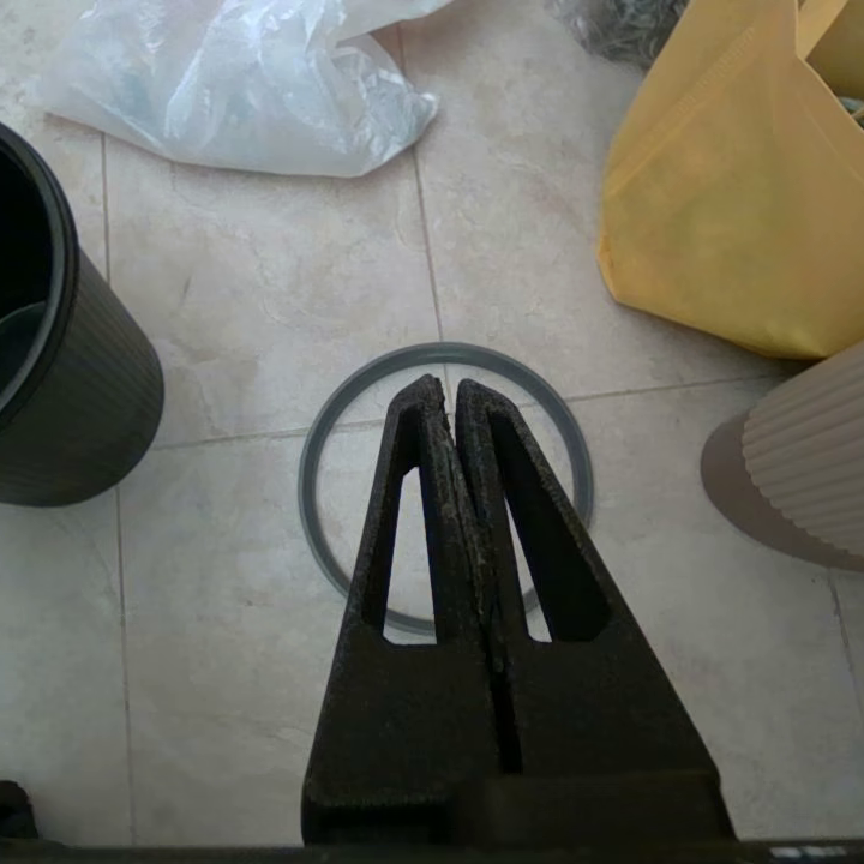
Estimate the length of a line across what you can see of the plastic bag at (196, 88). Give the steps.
Actual size ≈ 34.6 cm
Opposite edges: (39, 88), (412, 88)
Apparent size = 412 − 39 = 373 px
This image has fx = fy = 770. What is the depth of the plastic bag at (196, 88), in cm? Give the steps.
Distance from the camera = focal length × actual size / apparent size = 770 × 34.6 / 373 = 71.4 cm
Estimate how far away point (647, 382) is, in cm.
69.8
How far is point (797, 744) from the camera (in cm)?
62.7
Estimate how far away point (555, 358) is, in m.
0.70
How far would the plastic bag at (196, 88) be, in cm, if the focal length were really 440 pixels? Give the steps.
Distance from the camera = focal length × actual size / apparent size = 440 × 34.6 / 373 = 40.8 cm
